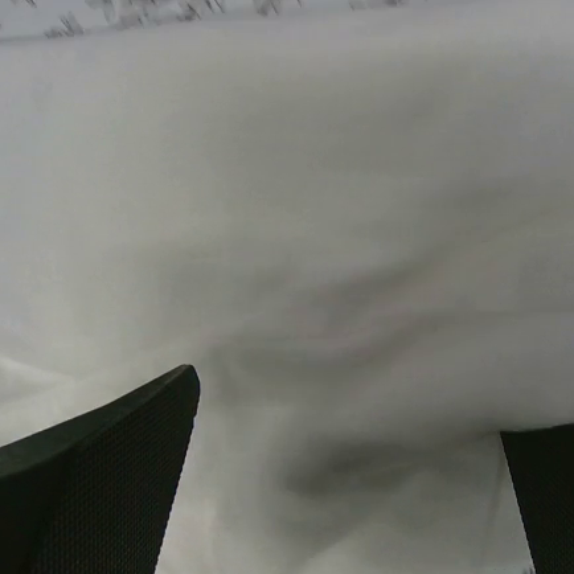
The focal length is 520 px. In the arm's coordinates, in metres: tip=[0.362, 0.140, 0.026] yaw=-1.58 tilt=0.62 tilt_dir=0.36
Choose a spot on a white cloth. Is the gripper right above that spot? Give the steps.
White cloth: at (423, 230)
Where the gripper would land: (349, 369)
Error right in the image ≈ 0.020 m
Error up in the image ≈ 0.041 m
Image right, in the arm's axes = (cos(yaw), sin(yaw)) = (cos(-1.58), sin(-1.58)) = (-0.009, -1.000)
Image up, in the arm's axes = (-sin(yaw), cos(yaw)) = (1.000, -0.009)
Move = error right · image right + error up · image up = 0.020 · (-0.009, -1.000) + 0.041 · (1.000, -0.009) = (0.041, -0.020) m
Goal = tip + move = (0.362, 0.140) + (0.041, -0.020) = (0.403, 0.120) m
Length of the move = √(0.041² + (-0.020)²) = 0.046 m
Lined up (within 0.02 m)? 0.046 ≥ 0.02, so no
